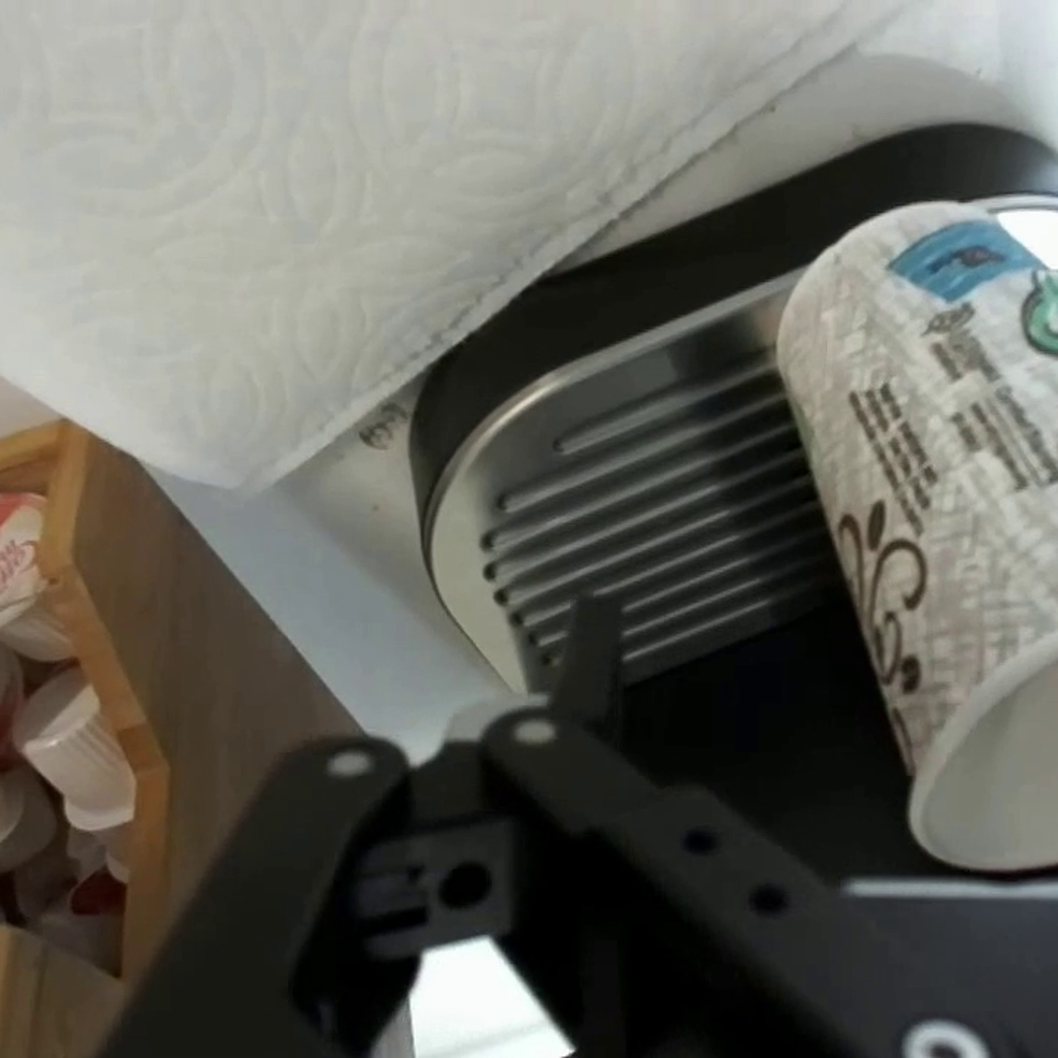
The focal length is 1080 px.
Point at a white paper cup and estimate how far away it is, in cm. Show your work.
Position in the image: (66, 739)
Edge pixels: (40, 688), (110, 828)
Apparent size = √((110 - 40)² + (828 - 688)²) = 157 px
Real size ≈ 3.8 cm
Depth = focal length × real size / apparent size = 1080 × 3.8 / 157 = 26.1 cm
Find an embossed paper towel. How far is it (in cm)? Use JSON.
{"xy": [203, 203], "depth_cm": 21.9}
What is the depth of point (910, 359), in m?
0.194
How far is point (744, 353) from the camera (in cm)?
24.3
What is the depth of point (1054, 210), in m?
0.239
